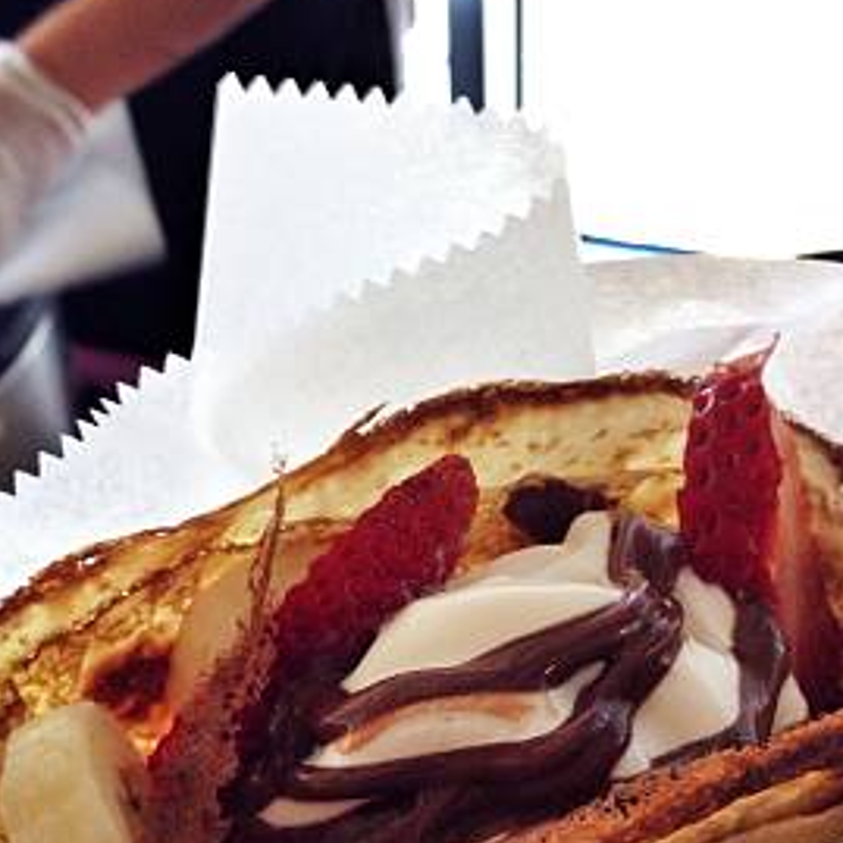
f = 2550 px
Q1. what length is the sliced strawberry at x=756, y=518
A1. around 4.1 cm

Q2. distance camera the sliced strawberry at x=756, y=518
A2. around 29.8 cm

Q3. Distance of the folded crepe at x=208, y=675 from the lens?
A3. around 30.2 cm

